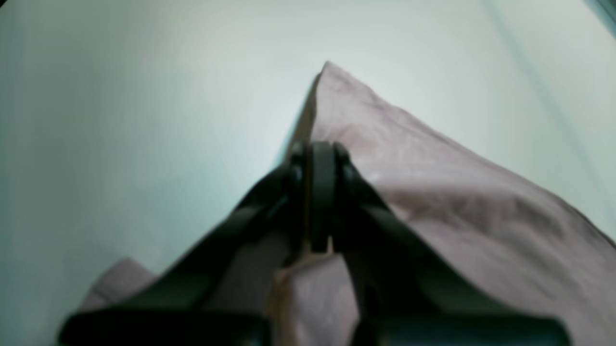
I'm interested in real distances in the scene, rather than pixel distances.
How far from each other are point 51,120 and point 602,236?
1.259 feet

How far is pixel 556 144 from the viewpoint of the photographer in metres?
0.218

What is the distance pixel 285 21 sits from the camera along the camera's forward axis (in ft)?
0.654

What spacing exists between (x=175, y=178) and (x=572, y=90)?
13.85 inches

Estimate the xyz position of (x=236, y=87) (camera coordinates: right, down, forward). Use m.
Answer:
(-0.050, -0.058, 0.172)

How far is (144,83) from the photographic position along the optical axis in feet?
0.522

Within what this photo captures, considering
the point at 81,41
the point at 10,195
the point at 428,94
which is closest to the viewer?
the point at 10,195

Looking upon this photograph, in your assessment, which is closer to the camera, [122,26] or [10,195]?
[10,195]

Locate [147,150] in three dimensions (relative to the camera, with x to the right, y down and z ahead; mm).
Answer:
(-93, -14, 146)

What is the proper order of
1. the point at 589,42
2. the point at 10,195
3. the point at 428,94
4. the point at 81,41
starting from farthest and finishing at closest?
the point at 589,42 > the point at 428,94 > the point at 81,41 > the point at 10,195

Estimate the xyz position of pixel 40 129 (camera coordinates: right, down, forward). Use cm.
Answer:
(-14.6, -2.5, 13.8)

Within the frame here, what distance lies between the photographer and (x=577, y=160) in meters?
0.218

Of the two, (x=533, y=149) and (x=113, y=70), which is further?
(x=533, y=149)

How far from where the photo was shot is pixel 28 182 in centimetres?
12.8

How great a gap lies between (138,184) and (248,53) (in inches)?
4.37

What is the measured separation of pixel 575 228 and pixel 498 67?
148 mm

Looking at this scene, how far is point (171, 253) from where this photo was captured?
13.2 cm

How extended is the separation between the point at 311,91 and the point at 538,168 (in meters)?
0.189

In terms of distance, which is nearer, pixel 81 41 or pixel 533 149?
pixel 81 41

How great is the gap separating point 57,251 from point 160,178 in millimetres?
55

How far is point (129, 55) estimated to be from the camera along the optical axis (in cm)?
16.3

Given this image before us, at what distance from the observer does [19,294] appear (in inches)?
4.47

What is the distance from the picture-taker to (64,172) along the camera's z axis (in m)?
0.134
